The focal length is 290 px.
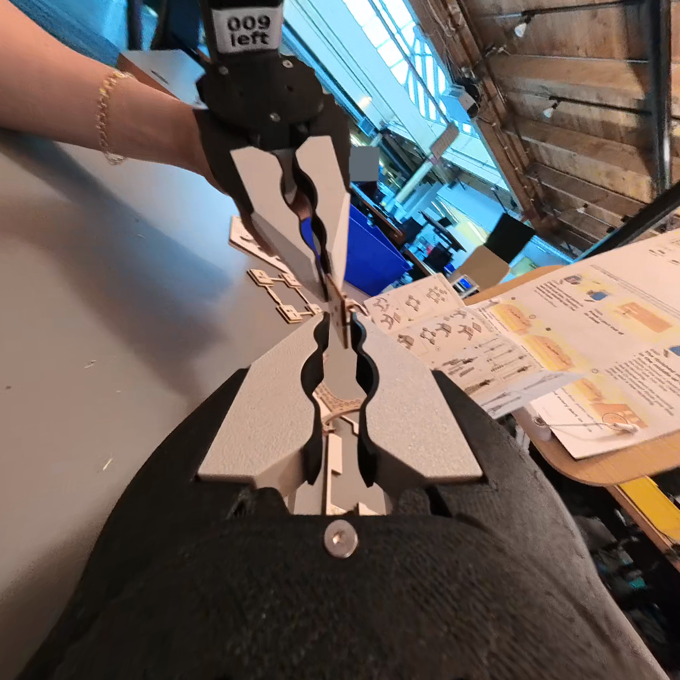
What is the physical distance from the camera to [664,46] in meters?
2.205

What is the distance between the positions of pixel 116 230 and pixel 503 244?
213.1cm

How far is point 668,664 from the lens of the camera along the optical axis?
114.0 centimetres

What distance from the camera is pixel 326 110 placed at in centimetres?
18.4

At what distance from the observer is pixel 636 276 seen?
0.446 meters

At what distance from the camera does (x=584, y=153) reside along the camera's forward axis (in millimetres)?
4211

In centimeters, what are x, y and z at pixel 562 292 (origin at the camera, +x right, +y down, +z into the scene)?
(36.9, -7.9, 47.2)

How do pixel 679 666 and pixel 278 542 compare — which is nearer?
pixel 278 542

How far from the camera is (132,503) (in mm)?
58

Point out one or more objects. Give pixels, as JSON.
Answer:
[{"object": "bracelet", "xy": [104, 115]}]

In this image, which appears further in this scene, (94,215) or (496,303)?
(496,303)

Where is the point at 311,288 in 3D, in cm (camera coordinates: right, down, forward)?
(-1.7, -3.1, 17.0)

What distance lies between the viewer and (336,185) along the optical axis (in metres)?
0.175

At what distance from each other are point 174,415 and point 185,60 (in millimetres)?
1571

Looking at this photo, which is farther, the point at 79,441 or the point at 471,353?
the point at 471,353

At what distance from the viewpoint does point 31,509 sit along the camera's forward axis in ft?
0.345

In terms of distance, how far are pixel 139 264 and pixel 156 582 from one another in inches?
9.65

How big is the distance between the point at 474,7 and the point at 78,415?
6.353m
